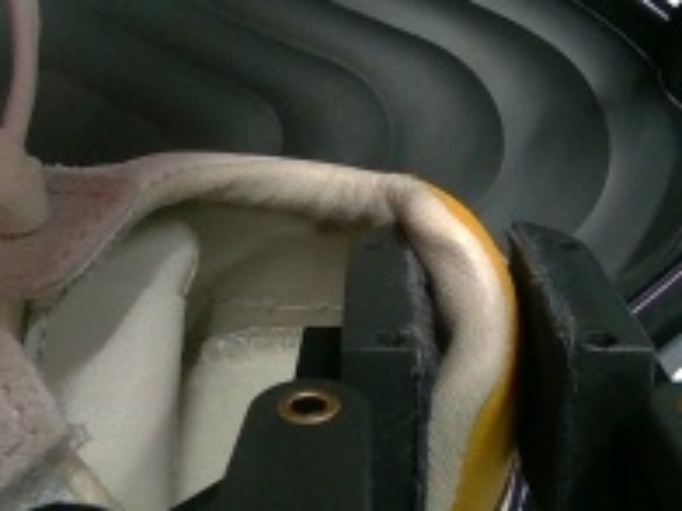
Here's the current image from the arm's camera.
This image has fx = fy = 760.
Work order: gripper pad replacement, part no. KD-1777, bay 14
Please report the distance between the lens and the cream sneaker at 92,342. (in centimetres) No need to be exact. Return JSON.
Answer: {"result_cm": 9}
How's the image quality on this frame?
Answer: It's soft and low-res, with fine detail blurred.
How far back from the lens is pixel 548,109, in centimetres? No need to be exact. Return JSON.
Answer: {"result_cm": 19}
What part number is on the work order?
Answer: KD-1777
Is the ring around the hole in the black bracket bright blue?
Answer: No, it's brass-coloured.
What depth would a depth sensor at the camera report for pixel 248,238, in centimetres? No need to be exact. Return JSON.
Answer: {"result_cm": 11}
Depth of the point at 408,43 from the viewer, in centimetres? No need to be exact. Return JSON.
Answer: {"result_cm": 20}
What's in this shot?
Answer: Black gripper jaws around the padded edge of a cream and yellow shoe-like item, with a dark, curved, stepped surface behind it.
